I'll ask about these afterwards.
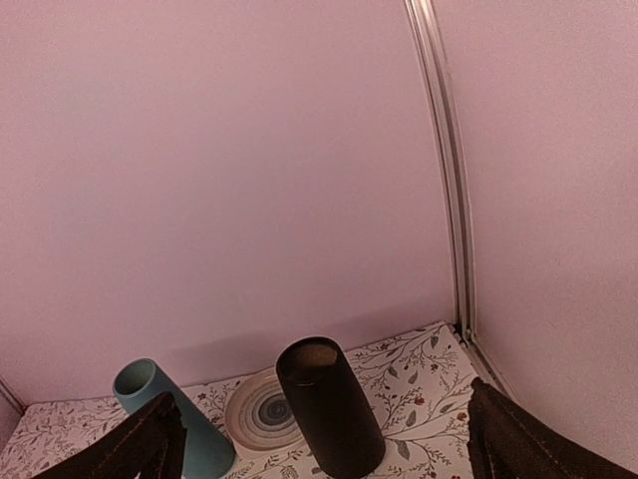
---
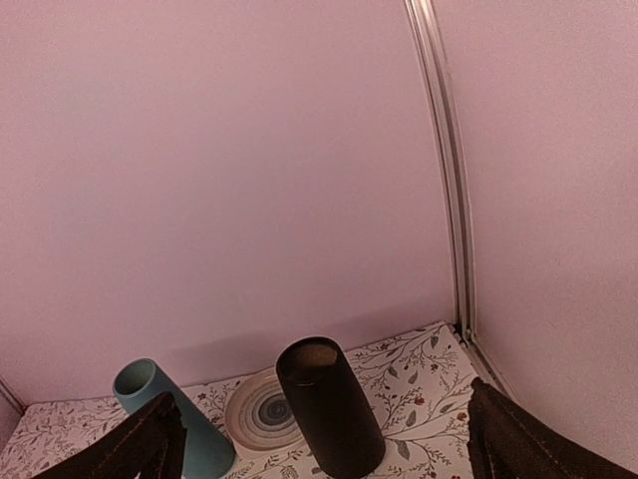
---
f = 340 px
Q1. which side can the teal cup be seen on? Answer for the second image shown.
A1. Left.

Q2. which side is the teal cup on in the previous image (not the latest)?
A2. Left.

